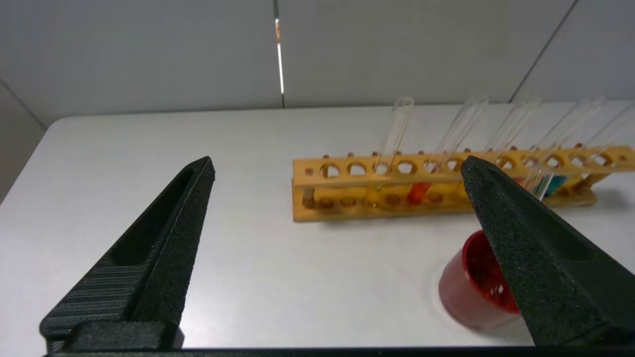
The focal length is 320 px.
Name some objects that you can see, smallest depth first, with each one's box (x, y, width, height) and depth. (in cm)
- glass test tube: [364, 97, 50, 110]; 28.2 cm
- red cup: [439, 231, 81, 98]; 28.8 cm
- glass test tube: [407, 96, 82, 109]; 28.9 cm
- glass test tube: [484, 96, 57, 68]; 29.2 cm
- glass test tube: [523, 96, 83, 104]; 39.5 cm
- wooden test tube rack: [292, 146, 343, 76]; 41.2 cm

